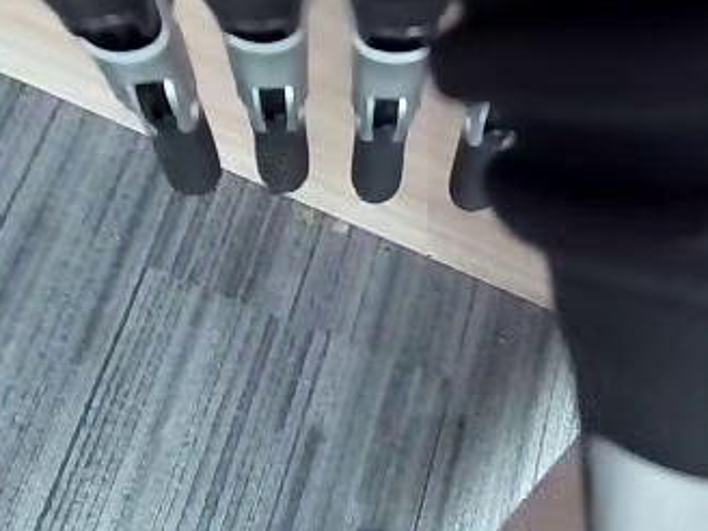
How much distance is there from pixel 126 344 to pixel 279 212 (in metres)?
0.187

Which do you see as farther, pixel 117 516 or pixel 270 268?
pixel 270 268

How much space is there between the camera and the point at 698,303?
3.8cm

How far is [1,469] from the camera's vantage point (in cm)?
51.1

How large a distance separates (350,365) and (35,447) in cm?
27.6

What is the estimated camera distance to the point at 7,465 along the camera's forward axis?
51.4 centimetres

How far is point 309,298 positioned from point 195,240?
11.9cm

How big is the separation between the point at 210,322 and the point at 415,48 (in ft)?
1.533

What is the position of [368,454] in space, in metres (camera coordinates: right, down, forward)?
(0.014, 0.180, 0.610)

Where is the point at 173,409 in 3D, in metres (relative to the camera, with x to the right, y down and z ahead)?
(-0.156, 0.125, 0.564)

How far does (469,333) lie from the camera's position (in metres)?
0.676

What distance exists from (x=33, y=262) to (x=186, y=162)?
454 mm

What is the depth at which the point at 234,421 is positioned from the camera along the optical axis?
578 mm

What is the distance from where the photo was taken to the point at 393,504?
23.87 inches

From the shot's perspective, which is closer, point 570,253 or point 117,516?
point 570,253

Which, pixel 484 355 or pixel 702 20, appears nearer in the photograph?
pixel 702 20

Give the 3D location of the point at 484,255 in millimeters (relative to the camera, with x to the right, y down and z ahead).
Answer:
(135, -10, 669)

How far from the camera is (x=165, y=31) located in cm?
12.3

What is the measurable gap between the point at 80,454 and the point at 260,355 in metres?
0.169

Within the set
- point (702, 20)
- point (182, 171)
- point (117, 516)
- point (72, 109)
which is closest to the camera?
point (702, 20)

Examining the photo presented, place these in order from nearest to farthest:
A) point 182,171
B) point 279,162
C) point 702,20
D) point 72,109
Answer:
point 702,20
point 182,171
point 279,162
point 72,109

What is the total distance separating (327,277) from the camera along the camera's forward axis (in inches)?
25.18

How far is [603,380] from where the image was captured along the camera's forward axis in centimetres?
4.7
